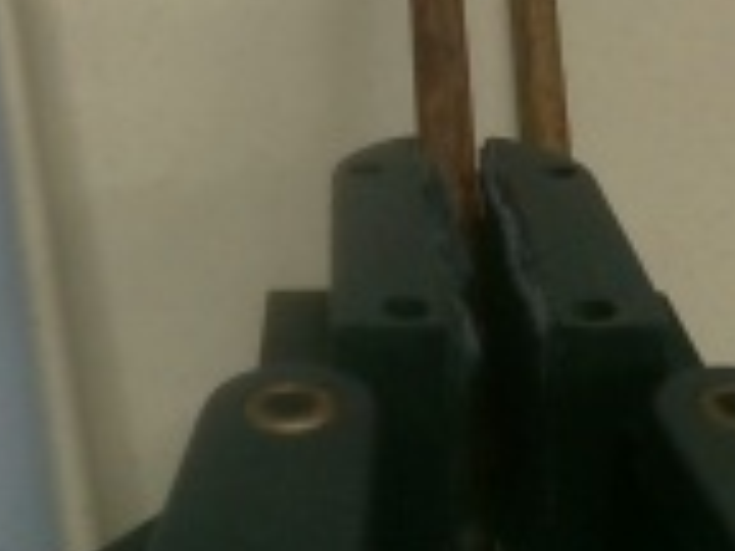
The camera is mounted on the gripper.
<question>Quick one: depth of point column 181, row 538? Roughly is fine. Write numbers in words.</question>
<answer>Six centimetres</answer>
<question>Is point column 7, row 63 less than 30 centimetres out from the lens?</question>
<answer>Yep</answer>
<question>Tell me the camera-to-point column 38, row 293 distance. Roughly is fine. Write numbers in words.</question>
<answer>Eleven centimetres</answer>
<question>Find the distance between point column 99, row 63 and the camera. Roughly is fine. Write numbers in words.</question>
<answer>Fourteen centimetres</answer>
